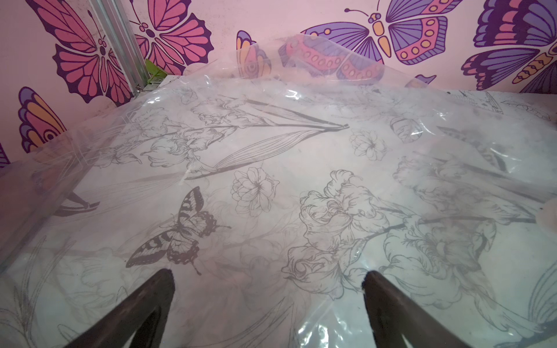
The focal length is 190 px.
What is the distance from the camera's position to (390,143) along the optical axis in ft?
0.906

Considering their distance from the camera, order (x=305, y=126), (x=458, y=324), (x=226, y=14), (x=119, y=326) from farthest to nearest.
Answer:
(x=226, y=14) → (x=305, y=126) → (x=458, y=324) → (x=119, y=326)

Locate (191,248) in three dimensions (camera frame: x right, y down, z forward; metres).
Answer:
(-0.072, 0.068, 0.180)

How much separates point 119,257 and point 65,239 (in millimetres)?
60

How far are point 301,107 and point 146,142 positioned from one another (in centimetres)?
23.9

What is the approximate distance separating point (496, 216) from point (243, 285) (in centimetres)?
27.0

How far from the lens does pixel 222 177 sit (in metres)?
0.232

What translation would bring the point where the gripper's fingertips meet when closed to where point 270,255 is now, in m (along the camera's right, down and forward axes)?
(0.001, 0.022, 0.083)

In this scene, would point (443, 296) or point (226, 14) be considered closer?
point (443, 296)

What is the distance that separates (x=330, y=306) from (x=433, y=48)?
0.453 metres

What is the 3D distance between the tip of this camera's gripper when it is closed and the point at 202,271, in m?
0.098

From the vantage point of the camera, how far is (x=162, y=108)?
321 mm

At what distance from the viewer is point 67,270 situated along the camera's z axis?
0.549 feet

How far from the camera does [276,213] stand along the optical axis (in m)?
0.203

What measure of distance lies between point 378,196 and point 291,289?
13.7 centimetres

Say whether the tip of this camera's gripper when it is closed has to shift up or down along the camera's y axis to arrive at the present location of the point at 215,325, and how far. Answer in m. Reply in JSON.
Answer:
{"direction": "down", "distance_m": 0.059}

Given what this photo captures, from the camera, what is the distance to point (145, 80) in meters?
0.406

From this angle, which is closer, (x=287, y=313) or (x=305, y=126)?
(x=287, y=313)

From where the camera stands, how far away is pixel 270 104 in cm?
33.3

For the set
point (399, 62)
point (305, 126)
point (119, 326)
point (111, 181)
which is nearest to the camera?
point (119, 326)

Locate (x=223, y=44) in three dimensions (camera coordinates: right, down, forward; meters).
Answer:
(-0.085, -0.222, 0.366)

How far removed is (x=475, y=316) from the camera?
15.3cm

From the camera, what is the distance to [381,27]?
1.120ft

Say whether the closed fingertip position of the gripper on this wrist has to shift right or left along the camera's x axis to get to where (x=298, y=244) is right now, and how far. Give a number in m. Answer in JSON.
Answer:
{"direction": "right", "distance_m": 0.028}

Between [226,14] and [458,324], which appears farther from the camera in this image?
[226,14]

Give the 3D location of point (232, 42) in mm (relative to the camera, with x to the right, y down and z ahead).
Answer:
(-68, -224, 364)

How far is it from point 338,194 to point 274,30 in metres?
0.298
